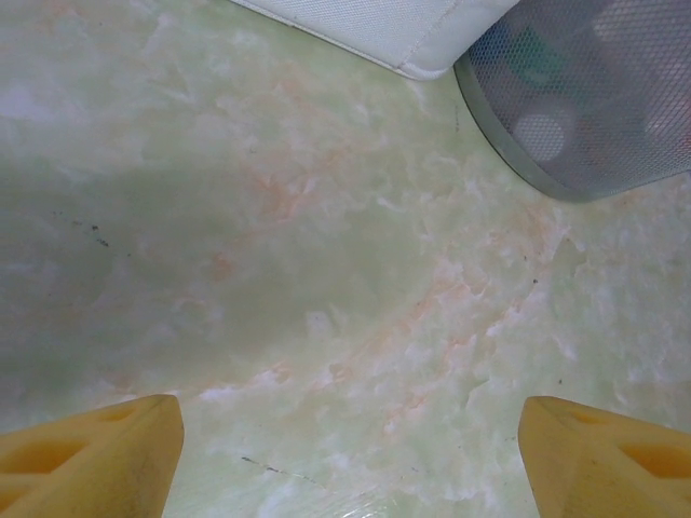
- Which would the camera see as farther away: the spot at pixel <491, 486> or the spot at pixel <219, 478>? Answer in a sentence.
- Looking at the spot at pixel <491, 486> and the spot at pixel <219, 478>, the one further back is the spot at pixel <491, 486>.
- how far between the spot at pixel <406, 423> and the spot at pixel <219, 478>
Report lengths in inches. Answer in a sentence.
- Taking depth into account, the spot at pixel <406, 423> and the spot at pixel <219, 478> are 3.9 inches apart.
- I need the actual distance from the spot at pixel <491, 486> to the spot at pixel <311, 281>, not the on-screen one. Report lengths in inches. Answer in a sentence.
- A string stretched from the spot at pixel <491, 486> to the spot at pixel <311, 281> would measure 6.2 inches.
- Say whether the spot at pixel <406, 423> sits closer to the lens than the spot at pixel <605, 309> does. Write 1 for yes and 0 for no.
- 1
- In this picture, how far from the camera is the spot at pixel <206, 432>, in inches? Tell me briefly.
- The depth of the spot at pixel <206, 432> is 7.1 inches.
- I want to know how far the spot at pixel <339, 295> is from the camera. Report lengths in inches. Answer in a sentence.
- From where the picture was taken, the spot at pixel <339, 295> is about 9.0 inches away.
